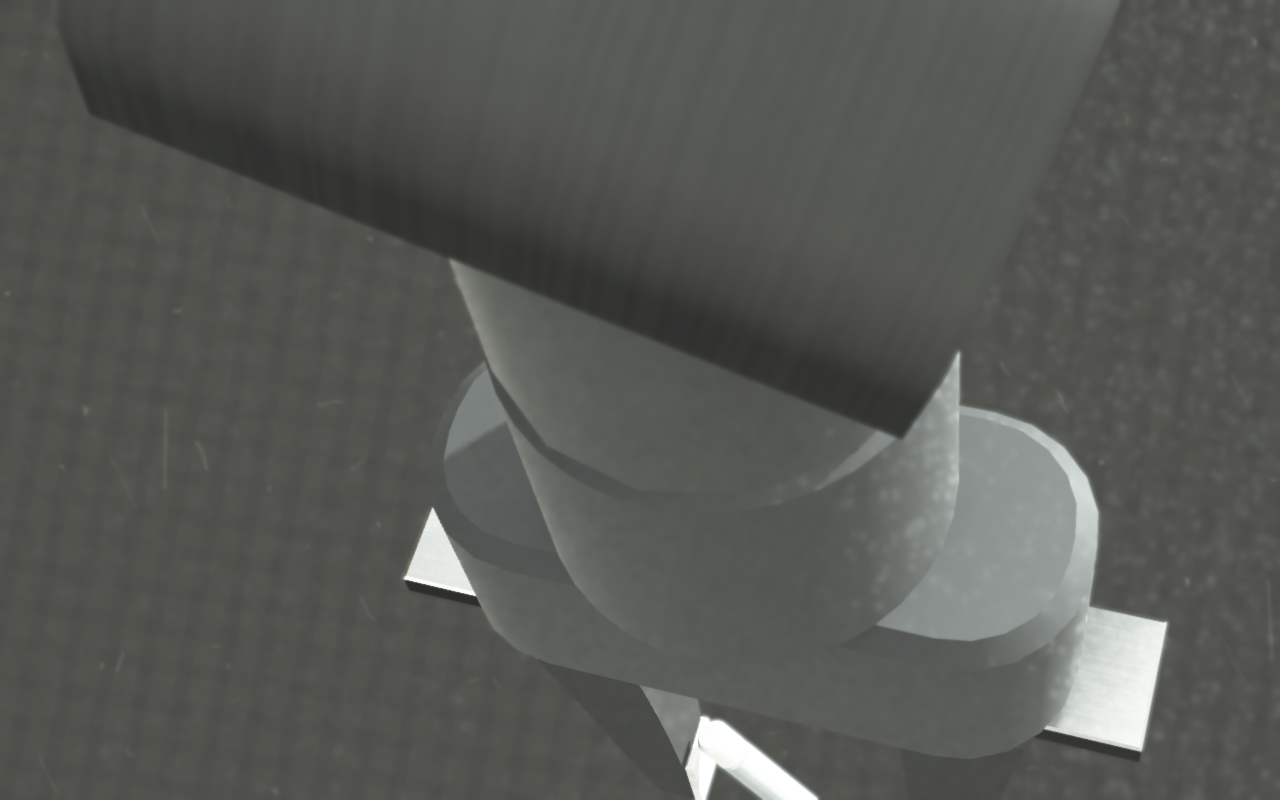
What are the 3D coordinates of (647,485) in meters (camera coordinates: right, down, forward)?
(0.001, 0.011, 0.251)

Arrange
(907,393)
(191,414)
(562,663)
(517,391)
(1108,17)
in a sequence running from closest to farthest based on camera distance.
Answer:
(1108,17) < (907,393) < (517,391) < (562,663) < (191,414)

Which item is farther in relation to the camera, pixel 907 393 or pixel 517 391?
pixel 517 391

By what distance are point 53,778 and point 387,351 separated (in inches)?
13.22

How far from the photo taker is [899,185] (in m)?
0.170

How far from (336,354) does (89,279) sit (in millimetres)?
165

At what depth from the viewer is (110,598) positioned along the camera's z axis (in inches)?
50.10

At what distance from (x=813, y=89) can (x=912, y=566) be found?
0.134 meters

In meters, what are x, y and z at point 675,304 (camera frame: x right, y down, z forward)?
(0.003, -0.009, 0.190)

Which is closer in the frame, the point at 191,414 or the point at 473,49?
the point at 473,49

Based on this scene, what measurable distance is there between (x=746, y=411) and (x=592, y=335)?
0.075 ft

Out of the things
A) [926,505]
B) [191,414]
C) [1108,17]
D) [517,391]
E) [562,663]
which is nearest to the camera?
[1108,17]

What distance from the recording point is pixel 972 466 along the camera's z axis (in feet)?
1.017

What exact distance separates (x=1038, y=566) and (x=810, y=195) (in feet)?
0.462

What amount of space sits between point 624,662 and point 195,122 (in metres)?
0.163

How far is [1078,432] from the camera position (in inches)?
50.59

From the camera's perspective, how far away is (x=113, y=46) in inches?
7.31

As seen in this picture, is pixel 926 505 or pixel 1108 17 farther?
pixel 926 505

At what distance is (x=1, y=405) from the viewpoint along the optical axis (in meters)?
1.286

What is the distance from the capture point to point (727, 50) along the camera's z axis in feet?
0.555

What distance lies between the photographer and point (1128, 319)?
4.243 ft

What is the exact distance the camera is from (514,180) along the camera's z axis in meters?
0.182

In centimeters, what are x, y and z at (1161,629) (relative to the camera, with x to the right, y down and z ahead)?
(8.7, 3.8, 34.0)
